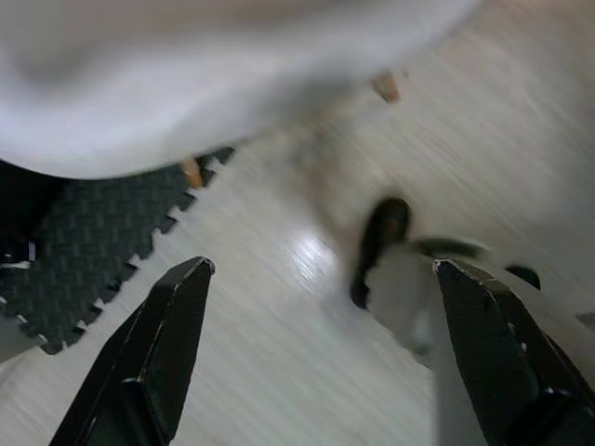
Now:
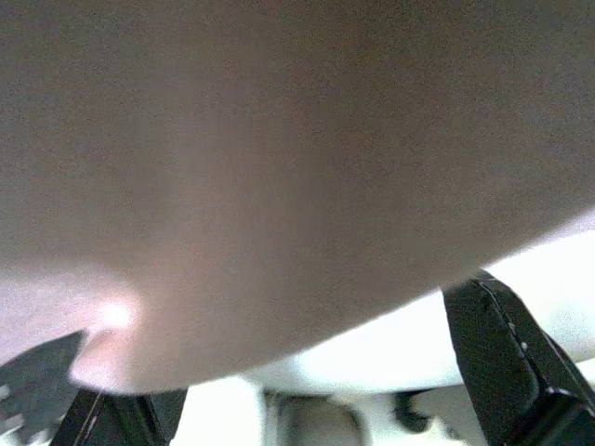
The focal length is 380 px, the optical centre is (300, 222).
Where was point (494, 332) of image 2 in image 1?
on the gripper
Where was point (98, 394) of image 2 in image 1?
on the gripper
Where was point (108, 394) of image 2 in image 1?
on the gripper
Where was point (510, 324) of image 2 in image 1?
on the gripper
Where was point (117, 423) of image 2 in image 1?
on the gripper
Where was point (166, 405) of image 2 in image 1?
on the gripper
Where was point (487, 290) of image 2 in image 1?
on the gripper
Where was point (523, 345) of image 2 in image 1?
on the gripper
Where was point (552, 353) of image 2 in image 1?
on the gripper
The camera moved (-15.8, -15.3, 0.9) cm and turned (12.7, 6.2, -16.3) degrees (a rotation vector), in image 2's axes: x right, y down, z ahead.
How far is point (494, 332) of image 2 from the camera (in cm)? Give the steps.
Match in image 1: it moves with the camera, so can't triangulate
Depth by eye ~ 7.7 cm
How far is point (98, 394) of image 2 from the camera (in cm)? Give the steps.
Match in image 1: it moves with the camera, so can't triangulate
Depth by eye ~ 6.5 cm
